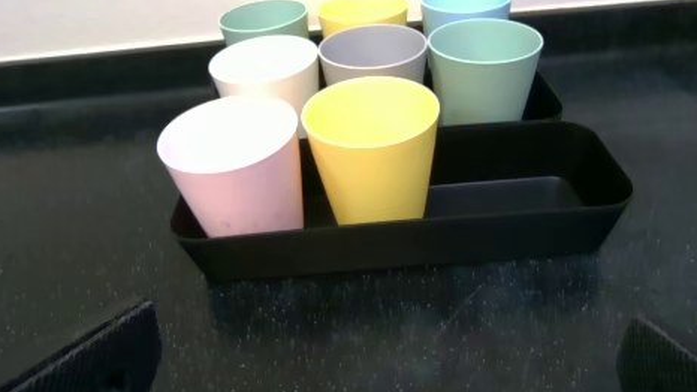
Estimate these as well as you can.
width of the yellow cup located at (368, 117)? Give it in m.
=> Roughly 0.064 m.
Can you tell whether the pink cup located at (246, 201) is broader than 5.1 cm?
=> Yes
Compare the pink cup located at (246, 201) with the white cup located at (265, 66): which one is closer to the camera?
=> Closer: the pink cup
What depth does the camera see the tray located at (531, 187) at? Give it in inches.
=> Around 12.9 in.
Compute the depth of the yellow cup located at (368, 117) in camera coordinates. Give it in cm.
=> Estimated at 29.5 cm.
